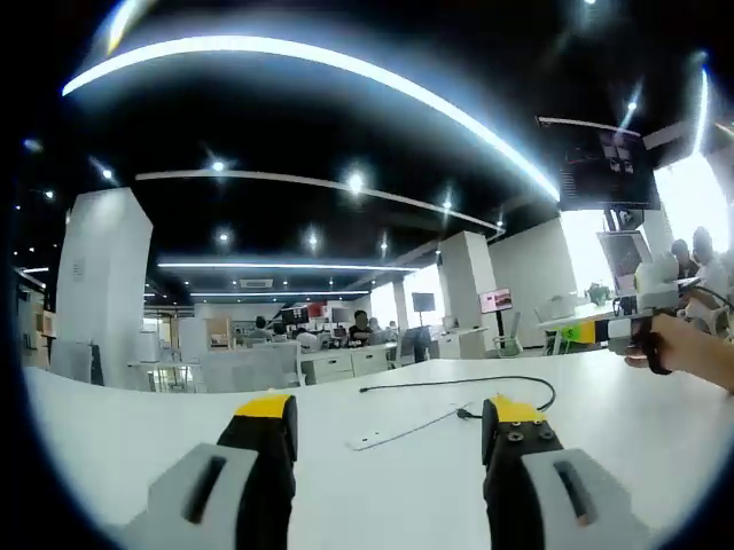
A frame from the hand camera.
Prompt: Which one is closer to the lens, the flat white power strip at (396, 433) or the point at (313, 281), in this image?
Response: The flat white power strip at (396, 433), I think.

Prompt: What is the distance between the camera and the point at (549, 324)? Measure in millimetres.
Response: I'd estimate 1850 mm.

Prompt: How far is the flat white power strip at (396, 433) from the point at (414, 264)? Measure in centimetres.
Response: It comes to 621.1 cm.

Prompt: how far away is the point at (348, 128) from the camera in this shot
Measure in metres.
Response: 2.154 m, roughly.

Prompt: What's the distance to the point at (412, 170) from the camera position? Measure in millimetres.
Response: Close to 2979 mm.

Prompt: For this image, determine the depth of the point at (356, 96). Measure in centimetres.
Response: 175.6 cm.

